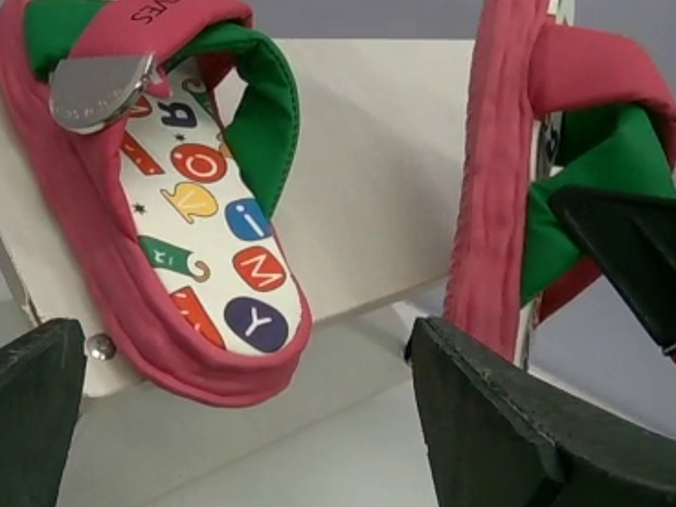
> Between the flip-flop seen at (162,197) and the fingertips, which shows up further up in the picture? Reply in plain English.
The flip-flop seen at (162,197) is further up in the picture.
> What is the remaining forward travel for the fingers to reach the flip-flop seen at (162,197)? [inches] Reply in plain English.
The forward distance from the fingertips along the gripper's pointing direction to the flip-flop seen at (162,197) is 4.7 inches.
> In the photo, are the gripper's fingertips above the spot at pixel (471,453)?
Yes.
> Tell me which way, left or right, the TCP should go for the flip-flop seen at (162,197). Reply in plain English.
Relative to my fingers, the flip-flop seen at (162,197) is on my left.
